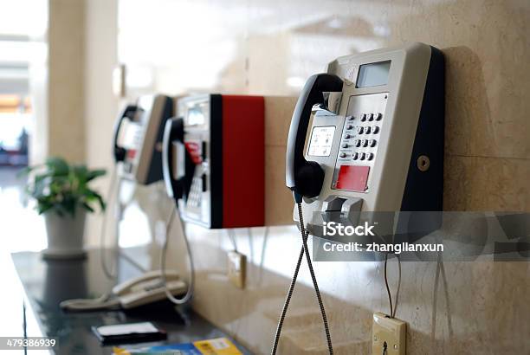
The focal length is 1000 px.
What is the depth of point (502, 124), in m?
1.669
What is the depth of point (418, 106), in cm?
172.4
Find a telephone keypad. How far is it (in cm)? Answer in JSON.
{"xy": [359, 141], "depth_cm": 176.0}
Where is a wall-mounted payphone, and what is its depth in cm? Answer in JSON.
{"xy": [369, 135], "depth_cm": 174.8}
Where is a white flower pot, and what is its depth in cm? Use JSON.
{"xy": [65, 235], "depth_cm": 331.7}
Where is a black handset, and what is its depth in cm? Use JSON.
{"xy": [296, 138], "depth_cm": 180.3}
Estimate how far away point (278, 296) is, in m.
2.201
